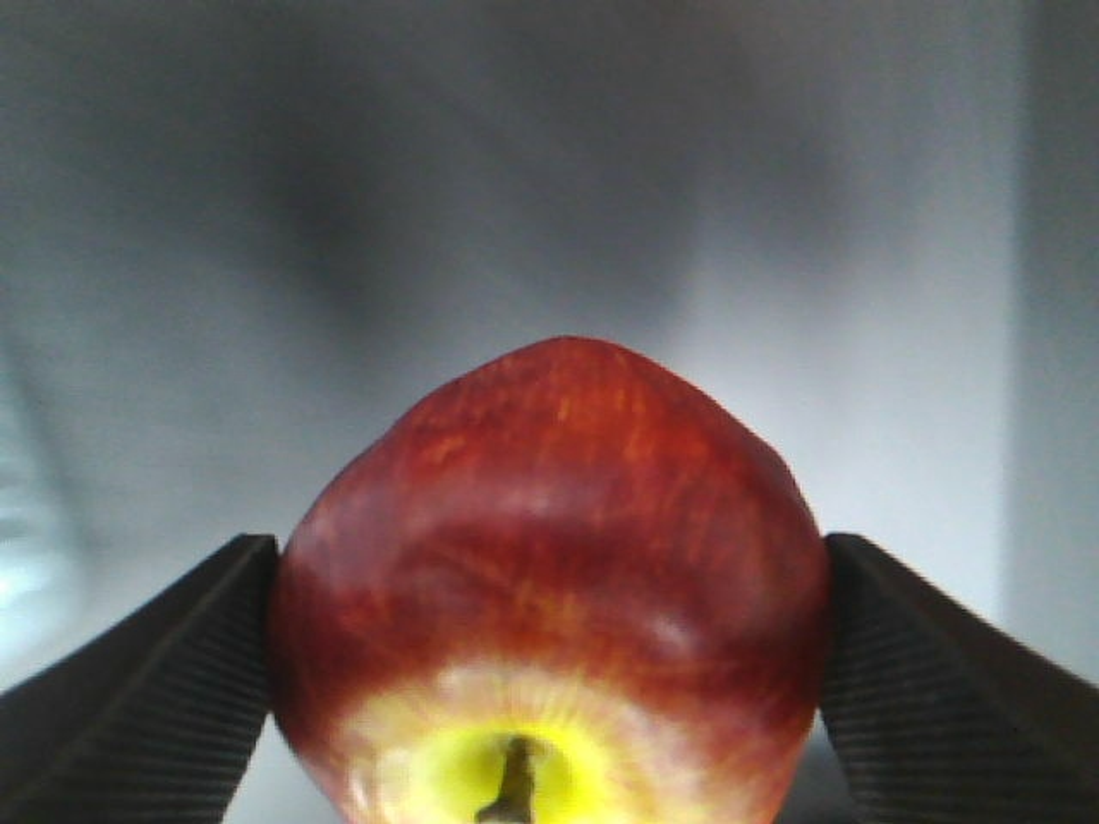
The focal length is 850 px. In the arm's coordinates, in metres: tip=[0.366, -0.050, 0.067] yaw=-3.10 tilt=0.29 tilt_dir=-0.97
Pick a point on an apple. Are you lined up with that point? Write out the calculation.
Apple: at (550, 498)
Going straight down, the gripper lands at: (560, 603)
Gap right in the picture ≈ 0.002 m
Gap up in the picture ≈ 0.020 m
Picture right, in the arm's axes = (cos(yaw), sin(yaw)) = (cos(-3.10), sin(-3.10)) = (-0.999, -0.042)
Picture up, in the arm's axes = (-sin(yaw), cos(yaw)) = (0.042, -0.999)
Move = gap right × picture right + gap up × picture up = 0.002 × (-0.999, -0.042) + 0.020 × (0.042, -0.999) = (-0.001, -0.020) m
New position = tip + move = (0.366, -0.050) + (-0.001, -0.020) = (0.365, -0.070) m
Length of the move = √((-0.001)² + (-0.020)²) = 0.02002 m
Lined up (within 0.02 m)? 0.02002 ≥ 0.02, so no
